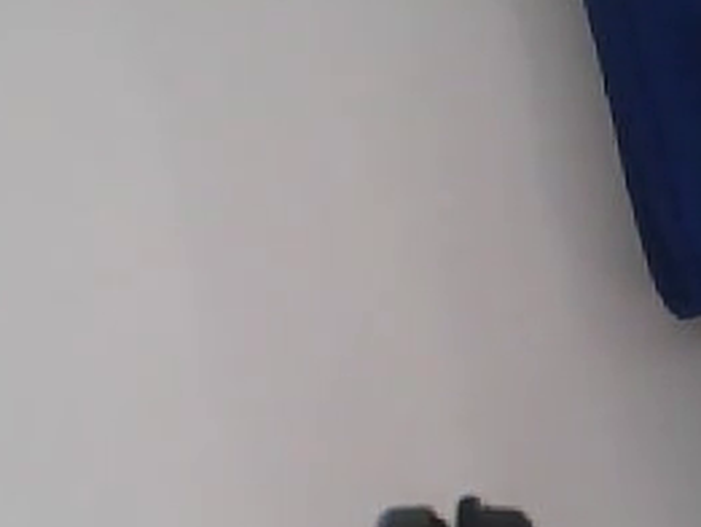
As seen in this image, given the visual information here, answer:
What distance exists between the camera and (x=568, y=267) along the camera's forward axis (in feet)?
0.949

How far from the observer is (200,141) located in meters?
0.279

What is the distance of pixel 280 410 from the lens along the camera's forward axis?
0.279 m

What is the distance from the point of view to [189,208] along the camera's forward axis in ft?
0.912

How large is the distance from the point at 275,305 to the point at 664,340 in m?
0.087

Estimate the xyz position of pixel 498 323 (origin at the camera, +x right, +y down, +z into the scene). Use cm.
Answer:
(3.2, 1.3, 28.6)

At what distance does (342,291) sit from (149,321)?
0.041 meters

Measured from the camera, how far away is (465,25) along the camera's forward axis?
0.944 ft

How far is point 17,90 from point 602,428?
14.3 centimetres

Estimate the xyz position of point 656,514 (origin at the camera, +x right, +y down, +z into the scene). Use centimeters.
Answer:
(6.8, 5.6, 29.0)

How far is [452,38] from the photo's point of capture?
0.943ft

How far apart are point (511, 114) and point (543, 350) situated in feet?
0.172

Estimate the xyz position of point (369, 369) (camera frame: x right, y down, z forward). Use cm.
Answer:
(0.4, 2.3, 28.2)

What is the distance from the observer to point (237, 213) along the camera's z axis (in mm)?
279

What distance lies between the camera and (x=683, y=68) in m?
0.279

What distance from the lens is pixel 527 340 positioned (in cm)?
28.7

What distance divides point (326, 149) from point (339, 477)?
0.228 ft
